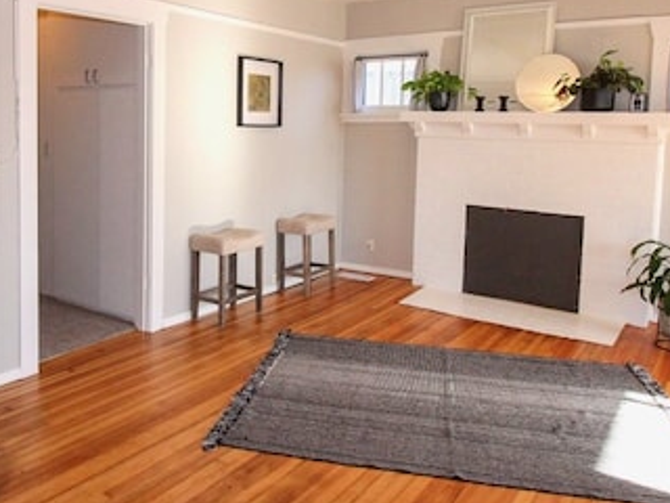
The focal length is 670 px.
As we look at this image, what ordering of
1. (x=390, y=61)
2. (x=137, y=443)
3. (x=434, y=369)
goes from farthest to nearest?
(x=390, y=61) → (x=434, y=369) → (x=137, y=443)

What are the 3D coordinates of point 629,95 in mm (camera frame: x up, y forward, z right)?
(1137, 4973, 2085)

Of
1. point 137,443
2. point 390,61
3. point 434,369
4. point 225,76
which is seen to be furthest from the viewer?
point 390,61

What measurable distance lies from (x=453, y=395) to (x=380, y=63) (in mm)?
3461

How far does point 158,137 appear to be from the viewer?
13.7 feet

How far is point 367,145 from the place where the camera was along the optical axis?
6179 mm

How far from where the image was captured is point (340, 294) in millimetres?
5558

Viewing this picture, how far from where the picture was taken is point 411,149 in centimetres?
595

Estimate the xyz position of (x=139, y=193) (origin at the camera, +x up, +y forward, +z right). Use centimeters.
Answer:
(38, 425, -130)

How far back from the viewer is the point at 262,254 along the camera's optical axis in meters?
5.13

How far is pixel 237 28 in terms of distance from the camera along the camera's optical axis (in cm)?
475

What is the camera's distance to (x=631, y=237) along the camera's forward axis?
4960mm

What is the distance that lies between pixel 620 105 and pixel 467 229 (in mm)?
1435

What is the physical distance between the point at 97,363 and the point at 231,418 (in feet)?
3.51

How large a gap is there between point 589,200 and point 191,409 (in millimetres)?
3305

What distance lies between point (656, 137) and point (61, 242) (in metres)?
4.30

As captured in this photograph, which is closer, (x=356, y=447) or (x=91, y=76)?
(x=356, y=447)

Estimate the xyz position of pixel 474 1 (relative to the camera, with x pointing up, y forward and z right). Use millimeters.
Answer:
(2054, 5432, 1123)

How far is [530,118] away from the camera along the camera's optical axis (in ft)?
16.8

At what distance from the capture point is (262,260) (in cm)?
518

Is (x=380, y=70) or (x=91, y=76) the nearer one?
(x=91, y=76)

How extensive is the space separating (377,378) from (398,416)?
452 mm

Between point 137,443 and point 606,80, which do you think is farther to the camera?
point 606,80
